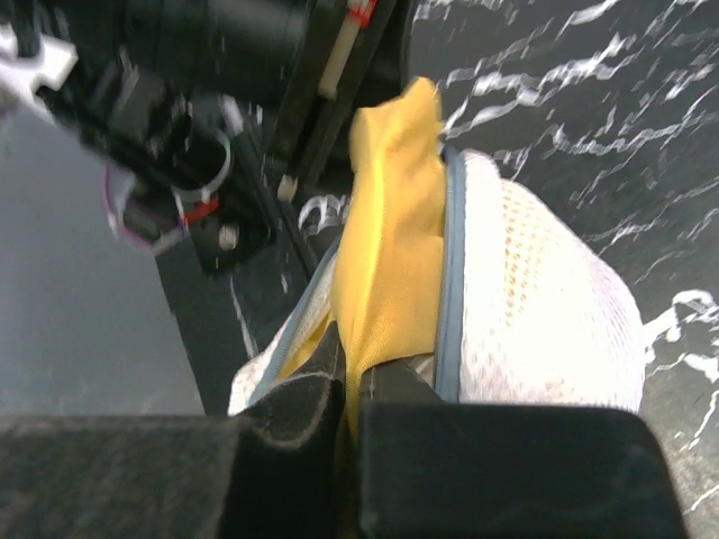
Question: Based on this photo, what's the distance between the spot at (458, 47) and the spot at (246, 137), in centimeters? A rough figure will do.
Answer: Around 20 cm.

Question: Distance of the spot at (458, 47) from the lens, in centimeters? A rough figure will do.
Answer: Approximately 40 cm.

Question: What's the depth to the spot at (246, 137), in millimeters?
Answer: Roughly 449 mm.

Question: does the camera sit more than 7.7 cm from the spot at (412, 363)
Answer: Yes

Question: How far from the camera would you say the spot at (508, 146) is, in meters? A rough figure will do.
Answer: About 0.35 m from the camera.

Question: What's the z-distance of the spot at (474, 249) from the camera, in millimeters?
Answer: That's 126 mm.

